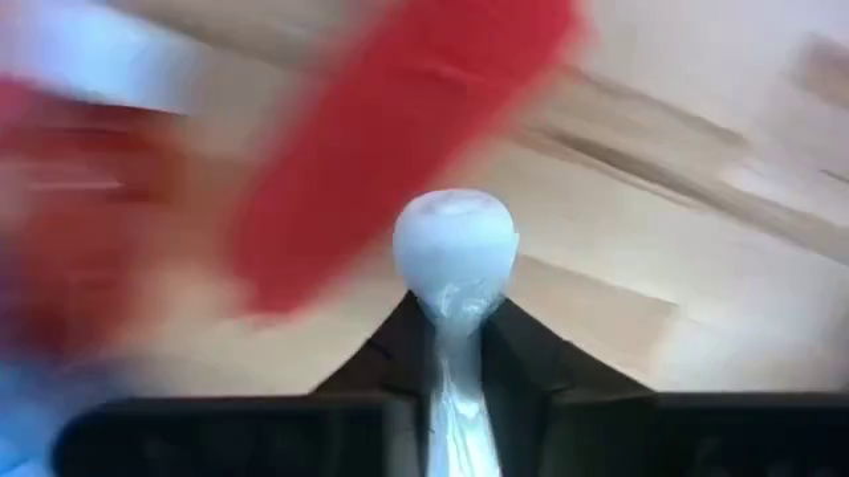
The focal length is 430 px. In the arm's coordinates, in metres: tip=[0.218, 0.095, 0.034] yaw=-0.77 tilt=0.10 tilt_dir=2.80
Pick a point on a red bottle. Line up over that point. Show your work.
Red bottle: at (398, 146)
Spot straight below the gripper: (465, 231)
Gap right in the image ≈ -0.024 m
Gap up in the image ≈ 0.033 m
Image right, in the arm's axes = (cos(yaw), sin(yaw)) = (cos(-0.77), sin(-0.77)) = (0.718, -0.696)
Image up, in the arm's axes = (-sin(yaw), cos(yaw)) = (0.696, 0.718)
Move = gap right × image right + gap up × image up = -0.024 × (0.718, -0.696) + 0.033 × (0.696, 0.718) = (0.006, 0.040) m
New position = tip + move = (0.218, 0.095) + (0.006, 0.040) = (0.224, 0.135) m
Length of the move = √(0.006² + 0.040²) = 0.040 m
Lined up before moving (within 0.02 m)? 0.040 ≥ 0.02, so no
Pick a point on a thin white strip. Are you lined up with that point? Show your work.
Thin white strip: at (458, 347)
Spot straight below the gripper: (465, 231)
Gap right in the image ≈ -0.001 m
Gap up in the image ≈ 0.001 m
Image right, in the arm's axes = (cos(yaw), sin(yaw)) = (cos(-0.77), sin(-0.77)) = (0.718, -0.696)
Image up, in the arm's axes = (-sin(yaw), cos(yaw)) = (0.696, 0.718)
Move = gap right × image right + gap up × image up = -0.001 × (0.718, -0.696) + 0.001 × (0.696, 0.718) = (0.000, 0.001) m
New position = tip + move = (0.218, 0.095) + (0.000, 0.001) = (0.218, 0.096) m
Length of the move = √(0.000² + 0.001²) = 0.001 m
Lined up (within 0.02 m)? 0.001 < 0.02, so yes
